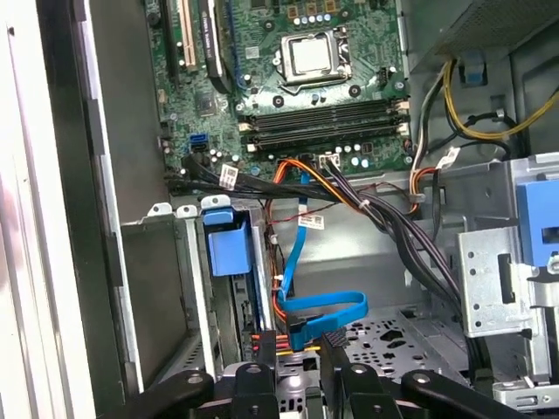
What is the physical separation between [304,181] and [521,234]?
16.6cm

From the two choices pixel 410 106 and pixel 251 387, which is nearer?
pixel 251 387

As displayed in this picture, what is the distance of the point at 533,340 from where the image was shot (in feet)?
0.647

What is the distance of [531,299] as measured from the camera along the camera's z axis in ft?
0.641

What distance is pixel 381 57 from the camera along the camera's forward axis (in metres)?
0.336

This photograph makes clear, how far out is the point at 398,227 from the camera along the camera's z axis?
0.266 metres

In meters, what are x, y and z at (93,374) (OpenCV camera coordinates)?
(-0.105, 0.092, 0.195)

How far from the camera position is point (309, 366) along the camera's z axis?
275mm

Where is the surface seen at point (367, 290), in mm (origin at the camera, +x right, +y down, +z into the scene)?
(93, 79, 361)

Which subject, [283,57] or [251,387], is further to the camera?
[283,57]

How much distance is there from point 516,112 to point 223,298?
0.336 meters

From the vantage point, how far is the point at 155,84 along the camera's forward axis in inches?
13.70

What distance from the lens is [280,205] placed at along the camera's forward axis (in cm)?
34.2

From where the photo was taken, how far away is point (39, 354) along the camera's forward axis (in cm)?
38.0

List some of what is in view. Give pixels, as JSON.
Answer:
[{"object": "white cable tags", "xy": [311, 222]}]

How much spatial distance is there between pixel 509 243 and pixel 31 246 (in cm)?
44.3

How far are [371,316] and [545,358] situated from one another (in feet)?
0.564

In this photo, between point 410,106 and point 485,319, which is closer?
point 485,319
